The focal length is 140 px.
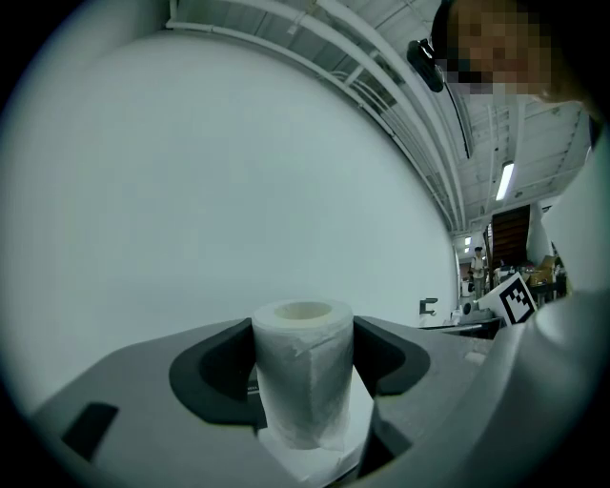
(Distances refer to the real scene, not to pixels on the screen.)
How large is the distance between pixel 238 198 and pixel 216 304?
8.77 inches

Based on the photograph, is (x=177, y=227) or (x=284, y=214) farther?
(x=284, y=214)

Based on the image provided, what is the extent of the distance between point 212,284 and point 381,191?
0.84 meters

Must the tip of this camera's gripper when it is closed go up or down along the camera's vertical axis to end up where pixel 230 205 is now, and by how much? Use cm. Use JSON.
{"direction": "up", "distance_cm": 13.5}

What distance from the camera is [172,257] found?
0.669 ft

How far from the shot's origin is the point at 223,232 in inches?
10.41

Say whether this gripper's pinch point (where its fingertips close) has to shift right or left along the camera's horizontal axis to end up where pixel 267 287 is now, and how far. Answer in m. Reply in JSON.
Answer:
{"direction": "left", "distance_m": 0.088}

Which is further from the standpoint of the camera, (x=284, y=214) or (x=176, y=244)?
(x=284, y=214)

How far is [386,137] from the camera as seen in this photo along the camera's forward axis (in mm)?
1150

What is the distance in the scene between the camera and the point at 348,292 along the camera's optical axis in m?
0.42

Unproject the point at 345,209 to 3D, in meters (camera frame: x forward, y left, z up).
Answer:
(0.488, -0.141, 0.121)

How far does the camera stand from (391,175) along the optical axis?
877 millimetres

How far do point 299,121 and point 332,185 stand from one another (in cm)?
30.3

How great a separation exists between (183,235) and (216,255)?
0.07m

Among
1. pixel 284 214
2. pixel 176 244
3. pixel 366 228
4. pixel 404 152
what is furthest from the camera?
pixel 404 152

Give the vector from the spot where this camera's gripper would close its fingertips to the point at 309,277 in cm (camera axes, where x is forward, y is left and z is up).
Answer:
(24.2, -0.2, -3.2)

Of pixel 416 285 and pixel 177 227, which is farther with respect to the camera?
pixel 416 285

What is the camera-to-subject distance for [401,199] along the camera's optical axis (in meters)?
0.89

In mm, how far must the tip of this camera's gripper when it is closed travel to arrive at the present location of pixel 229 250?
225

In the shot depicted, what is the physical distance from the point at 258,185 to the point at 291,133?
26.6 centimetres

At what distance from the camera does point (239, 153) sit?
312 mm

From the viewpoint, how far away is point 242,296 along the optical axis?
0.853 ft

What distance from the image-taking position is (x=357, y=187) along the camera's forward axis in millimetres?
569

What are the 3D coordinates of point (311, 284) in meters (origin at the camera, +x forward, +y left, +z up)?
(0.351, -0.015, -0.103)

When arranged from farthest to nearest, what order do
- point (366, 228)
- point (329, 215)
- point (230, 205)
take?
point (366, 228) → point (329, 215) → point (230, 205)

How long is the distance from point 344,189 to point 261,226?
357mm

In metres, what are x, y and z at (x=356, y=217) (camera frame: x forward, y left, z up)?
(0.516, -0.193, 0.097)
